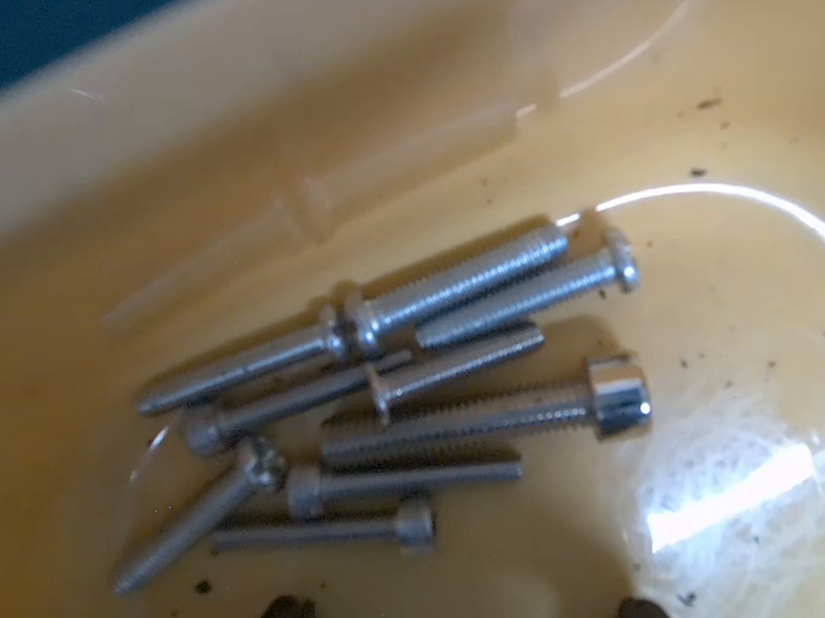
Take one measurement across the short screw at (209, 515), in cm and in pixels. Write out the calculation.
Real size ≈ 3.1 cm
Opposite edges: (137, 589), (275, 449)
Size in the image = √((275 − 137)² + (589 − 449)²) = 197 px
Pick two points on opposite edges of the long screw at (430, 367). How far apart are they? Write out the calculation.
Real size ≈ 2.2 cm
Opposite edges: (372, 397), (509, 329)
Size in the image = √((509 − 372)² + (397 − 329)²) = 153 px
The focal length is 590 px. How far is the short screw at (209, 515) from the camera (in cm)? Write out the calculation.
Distance from the camera = focal length × real size ÷ size in the image = 590 × 3.1 ÷ 197 = 9.3 cm
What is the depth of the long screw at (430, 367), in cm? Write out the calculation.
Distance from the camera = focal length × real size ÷ size in the image = 590 × 2.2 ÷ 153 = 8.5 cm
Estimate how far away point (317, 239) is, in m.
0.088
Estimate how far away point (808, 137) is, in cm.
8.3
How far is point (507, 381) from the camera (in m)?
0.090
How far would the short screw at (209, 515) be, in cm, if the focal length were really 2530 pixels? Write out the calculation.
Distance from the camera = focal length × real size ÷ size in the image = 2530 × 3.1 ÷ 197 = 39.8 cm
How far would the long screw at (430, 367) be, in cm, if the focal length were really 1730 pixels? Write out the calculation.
Distance from the camera = focal length × real size ÷ size in the image = 1730 × 2.2 ÷ 153 = 24.9 cm
